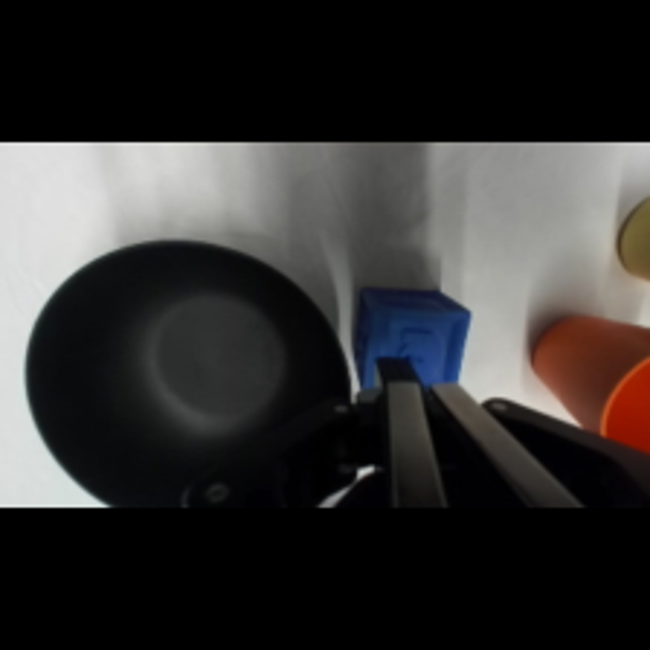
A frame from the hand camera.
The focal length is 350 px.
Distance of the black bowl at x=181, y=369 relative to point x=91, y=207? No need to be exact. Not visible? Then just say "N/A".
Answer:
About 12 centimetres.
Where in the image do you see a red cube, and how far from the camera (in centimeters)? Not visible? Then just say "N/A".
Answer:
N/A
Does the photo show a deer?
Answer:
no
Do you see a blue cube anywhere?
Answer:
yes
